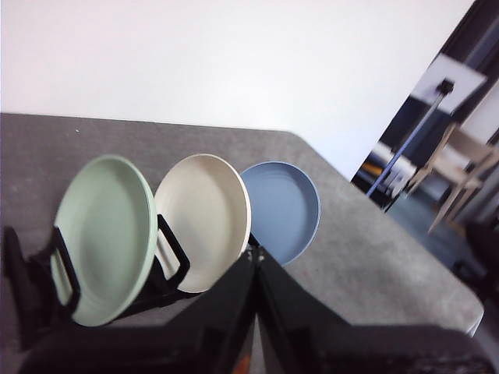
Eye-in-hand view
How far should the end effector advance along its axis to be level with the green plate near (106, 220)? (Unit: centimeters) Approx. 30.5 centimeters.
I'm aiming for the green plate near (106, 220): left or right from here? Looks like left.
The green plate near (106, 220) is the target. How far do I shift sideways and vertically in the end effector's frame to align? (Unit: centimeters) It's 19.5 centimeters to the left and 13.0 centimeters down.
